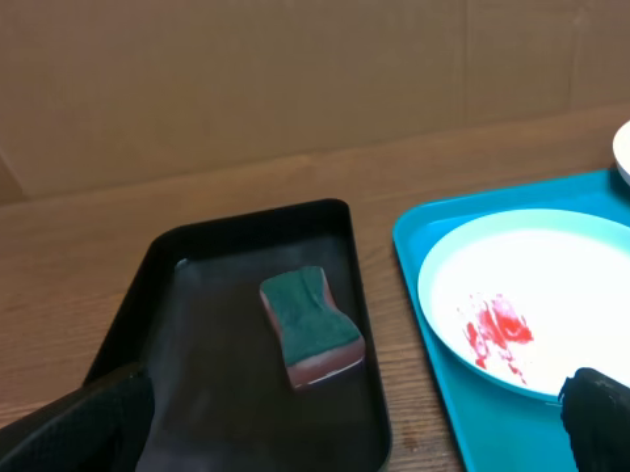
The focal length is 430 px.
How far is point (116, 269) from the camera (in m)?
0.446
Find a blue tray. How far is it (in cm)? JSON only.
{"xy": [511, 437], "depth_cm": 23.9}
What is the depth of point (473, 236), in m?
0.370
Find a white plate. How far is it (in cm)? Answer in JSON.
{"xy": [596, 296], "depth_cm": 30.9}
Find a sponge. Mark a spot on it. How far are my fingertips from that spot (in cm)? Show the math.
Where the fingertips would meet: at (356, 388), depth ≈ 9.5 cm
Sponge: at (322, 341), depth ≈ 28.3 cm
Forward = object depth - fingertip depth = 28.3 - 9.5 = 18.8 cm
Right of the fingertips ≈ -2.5 cm
Down from the fingertips ≈ 3.5 cm
Straight-line distance = √(forward² + right² + down²) = √(18.8² + (-2.5)² + 3.5²) = 19.3 cm
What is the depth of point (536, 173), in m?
0.480
